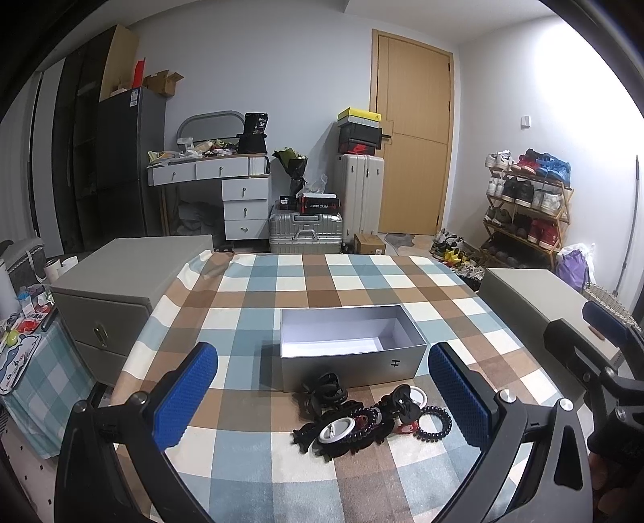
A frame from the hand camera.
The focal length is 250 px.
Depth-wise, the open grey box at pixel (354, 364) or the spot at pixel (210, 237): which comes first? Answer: The open grey box at pixel (354, 364) is nearer the lens.
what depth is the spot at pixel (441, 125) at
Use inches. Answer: Looks like 77.0 in.
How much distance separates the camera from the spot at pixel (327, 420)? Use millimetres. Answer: It's 241 mm away.
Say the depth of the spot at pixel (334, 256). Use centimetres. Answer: It's about 68.7 cm away.
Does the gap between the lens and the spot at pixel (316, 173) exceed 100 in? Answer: no
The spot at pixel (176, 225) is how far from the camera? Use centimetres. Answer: It's about 175.8 cm away.
